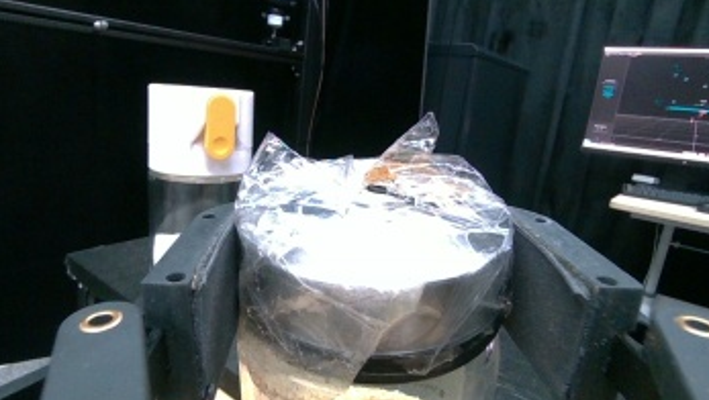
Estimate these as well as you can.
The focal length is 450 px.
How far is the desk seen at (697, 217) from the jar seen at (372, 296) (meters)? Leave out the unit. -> 1.46
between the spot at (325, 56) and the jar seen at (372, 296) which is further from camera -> spot at (325, 56)
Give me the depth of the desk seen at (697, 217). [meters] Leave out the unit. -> 1.21
